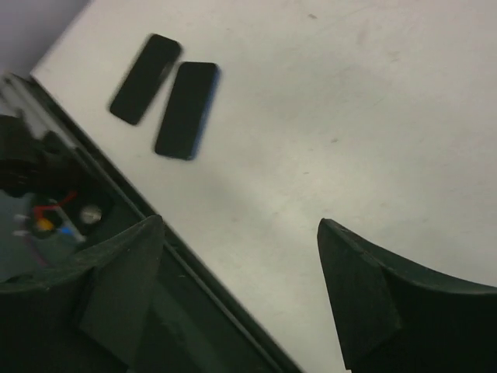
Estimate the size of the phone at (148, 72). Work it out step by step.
Real span: about 14.5 cm
Edges: (121, 119), (168, 39)
Span in the image = sqrt((168 - 121)^2 + (119 - 39)^2) = 93 px
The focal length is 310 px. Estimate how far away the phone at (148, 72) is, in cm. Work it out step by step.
Depth = focal length * real span / span in the image = 310 * 14.5 / 93 = 48.3 cm
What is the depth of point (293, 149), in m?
0.383
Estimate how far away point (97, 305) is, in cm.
8.2
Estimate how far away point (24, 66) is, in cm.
59.6
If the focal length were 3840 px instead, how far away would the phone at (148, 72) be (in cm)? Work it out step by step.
Depth = focal length * real span / span in the image = 3840 * 14.5 / 93 = 598.7 cm
